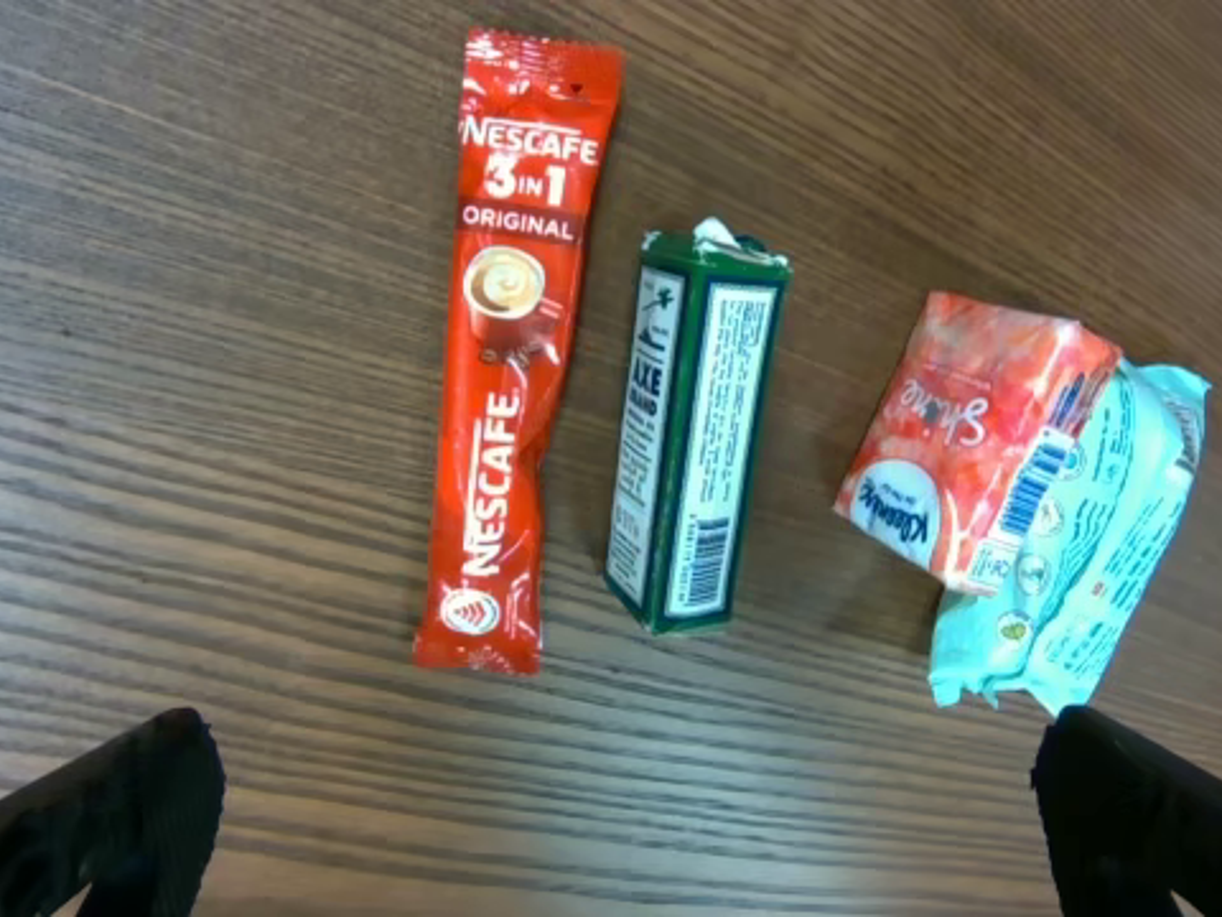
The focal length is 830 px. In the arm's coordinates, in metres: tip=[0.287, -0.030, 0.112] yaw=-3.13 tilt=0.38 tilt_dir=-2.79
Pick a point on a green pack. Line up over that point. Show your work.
Green pack: pixel (714, 281)
Spot straight below the gripper: (459, 452)
Error right in the picture ≈ 0.053 m
Error up in the picture ≈ 0.041 m
Picture right, in the arm's axes = (cos(yaw), sin(yaw)) = (cos(-3.13), sin(-3.13)) = (-1.000, -0.012)
Picture up, in the arm's axes = (-sin(yaw), cos(yaw)) = (0.012, -1.000)
Move = error right · picture right + error up · picture up = 0.053 · (-1.000, -0.012) + 0.041 · (0.012, -1.000) = (-0.053, -0.042) m
New position = tip + move = (0.287, -0.030) + (-0.053, -0.042) = (0.234, -0.072) m
Length of the move = √((-0.053)² + (-0.042)²) = 0.068 m
Lined up before the move (within 0.02 m)? 0.068 ≥ 0.02, so no
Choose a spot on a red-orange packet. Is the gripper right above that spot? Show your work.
Red-orange packet: pixel (538, 80)
Spot straight below the gripper: (459, 452)
Error right in the picture ≈ 0.021 m
Error up in the picture ≈ 0.082 m
Picture right, in the arm's axes = (cos(yaw), sin(yaw)) = (cos(-3.13), sin(-3.13)) = (-1.000, -0.012)
Picture up, in the arm's axes = (-sin(yaw), cos(yaw)) = (0.012, -1.000)
Move = error right · picture right + error up · picture up = 0.021 · (-1.000, -0.012) + 0.082 · (0.012, -1.000) = (-0.020, -0.082) m
New position = tip + move = (0.287, -0.030) + (-0.020, -0.082) = (0.267, -0.112) m
Length of the move = √((-0.020)² + (-0.082)²) = 0.084 m
Lined up (within 0.02 m)? 0.084 ≥ 0.02, so no
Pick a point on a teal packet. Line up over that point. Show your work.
Teal packet: pixel (1029, 638)
Spot straight below the gripper: (459, 452)
Error right in the picture ≈ 0.173 m
Error up in the picture ≈ -0.075 m
Picture right, in the arm's axes = (cos(yaw), sin(yaw)) = (cos(-3.13), sin(-3.13)) = (-1.000, -0.012)
Picture up, in the arm's axes = (-sin(yaw), cos(yaw)) = (0.012, -1.000)
Move = error right · picture right + error up · picture up = 0.173 · (-1.000, -0.012) + (-0.075) · (0.012, -1.000) = (-0.174, 0.073) m
New position = tip + move = (0.287, -0.030) + (-0.174, 0.073) = (0.113, 0.043) m
Length of the move = √((-0.174)² + 0.073²) = 0.189 m
Lined up before the move (within 0.02 m)? 0.189 ≥ 0.02, so no
